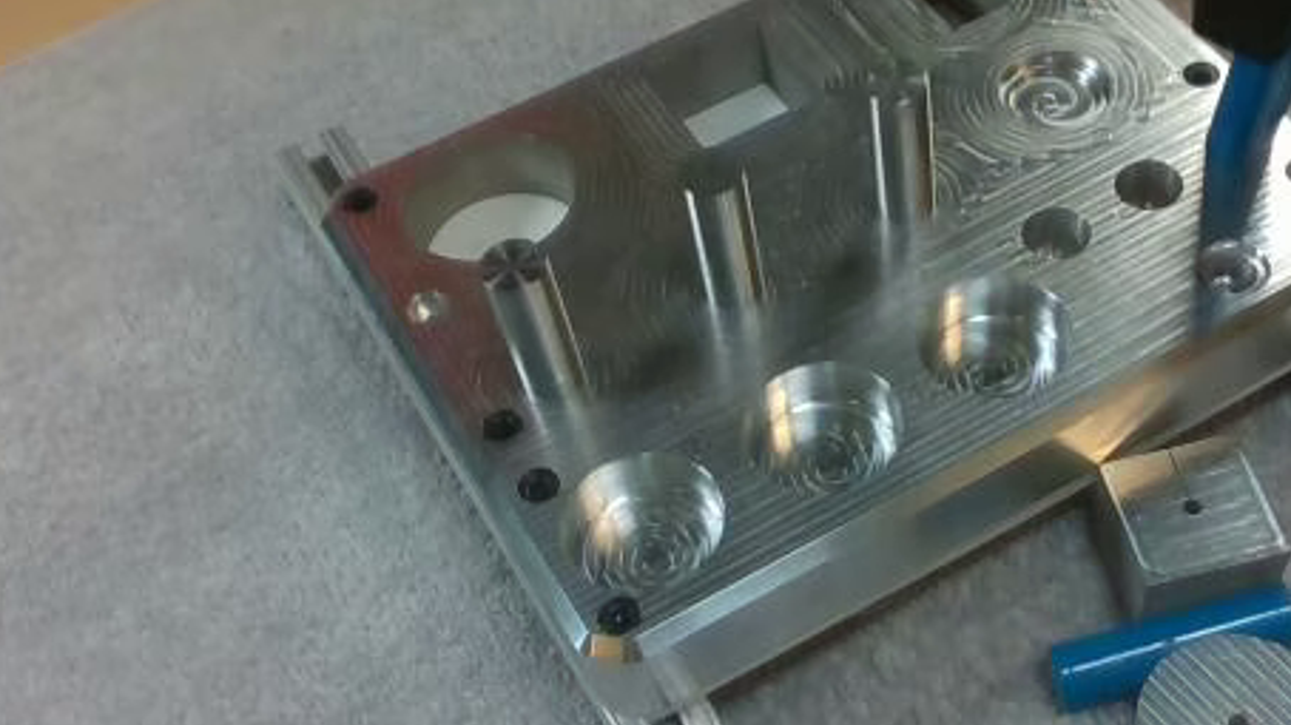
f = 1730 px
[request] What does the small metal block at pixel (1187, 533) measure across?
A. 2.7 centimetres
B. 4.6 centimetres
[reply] B
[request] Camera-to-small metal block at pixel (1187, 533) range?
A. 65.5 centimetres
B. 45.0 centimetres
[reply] B
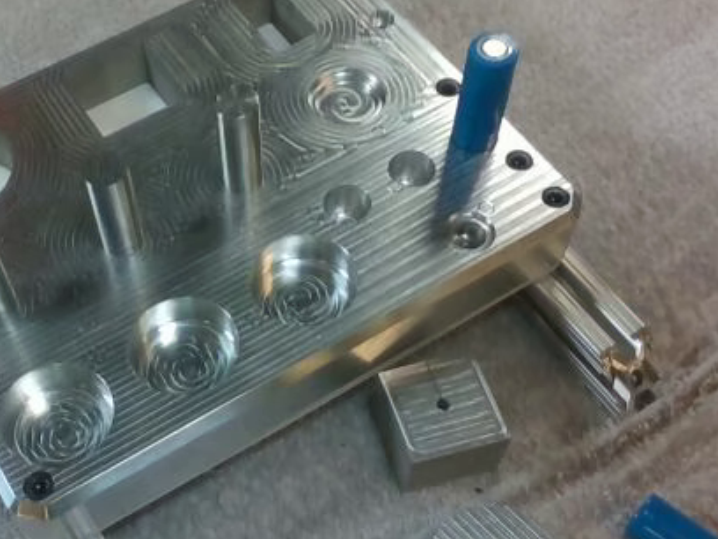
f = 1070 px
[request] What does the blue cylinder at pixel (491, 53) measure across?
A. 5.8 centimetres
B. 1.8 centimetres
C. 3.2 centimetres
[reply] B
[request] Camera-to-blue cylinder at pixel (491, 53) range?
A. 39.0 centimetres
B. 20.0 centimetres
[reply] A
